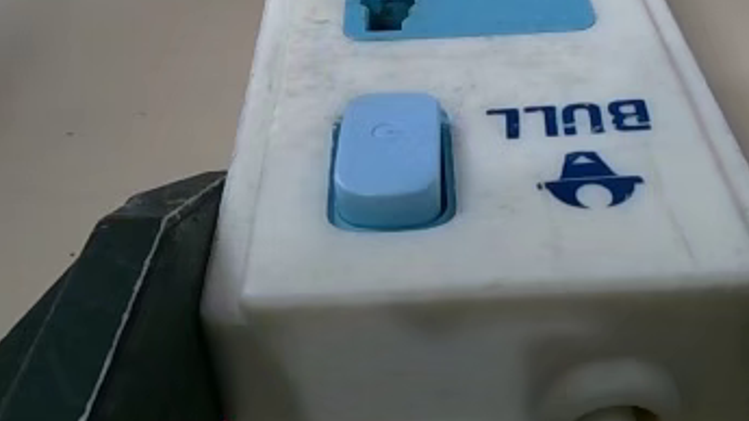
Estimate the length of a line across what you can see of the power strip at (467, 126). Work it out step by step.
True span ~ 5.1 cm
Endpoints: (232, 162), (709, 91)
Span in pixels = sqrt((709 - 232)**2 + (162 - 91)**2) = 482 px
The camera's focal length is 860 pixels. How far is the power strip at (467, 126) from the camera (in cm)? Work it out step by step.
Distance from the camera = focal length * true span / span in pixels = 860 * 5.1 / 482 = 9.1 cm
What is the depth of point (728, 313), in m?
0.074
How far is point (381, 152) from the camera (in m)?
0.081
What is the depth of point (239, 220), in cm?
8.1
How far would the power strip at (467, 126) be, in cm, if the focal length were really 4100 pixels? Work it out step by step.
Distance from the camera = focal length * true span / span in pixels = 4100 * 5.1 / 482 = 43.4 cm
